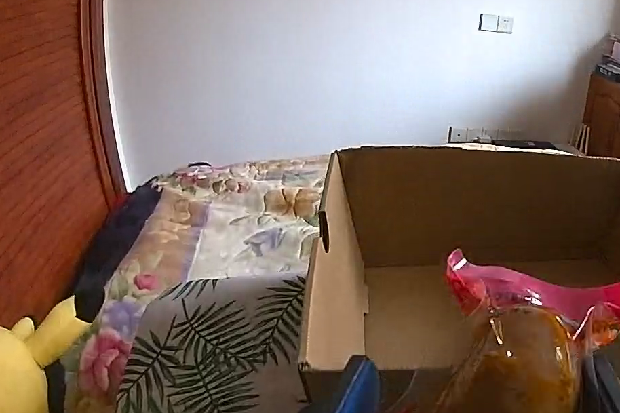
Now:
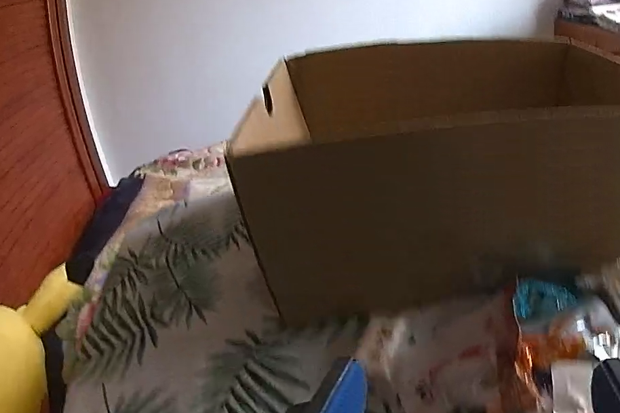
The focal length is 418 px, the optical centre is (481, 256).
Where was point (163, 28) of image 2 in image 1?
[198, 27]
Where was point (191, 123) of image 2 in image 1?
[214, 129]
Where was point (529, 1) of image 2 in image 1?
[569, 52]
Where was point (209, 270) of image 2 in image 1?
[245, 385]
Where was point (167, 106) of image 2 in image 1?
[192, 109]
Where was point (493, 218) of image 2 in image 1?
out of view
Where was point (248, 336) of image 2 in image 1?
out of view
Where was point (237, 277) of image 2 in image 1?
[278, 405]
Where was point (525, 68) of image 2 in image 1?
[589, 189]
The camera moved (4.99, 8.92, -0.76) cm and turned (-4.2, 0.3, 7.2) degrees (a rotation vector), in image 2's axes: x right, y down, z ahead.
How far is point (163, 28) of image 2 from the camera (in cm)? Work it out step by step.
In image 1: (198, 27)
Lens distortion: too large to triangulate
Depth by eye ≈ 126.1 cm
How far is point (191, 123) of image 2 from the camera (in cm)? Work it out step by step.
In image 1: (214, 129)
Lens distortion: too large to triangulate
Depth by eye ≈ 160.3 cm
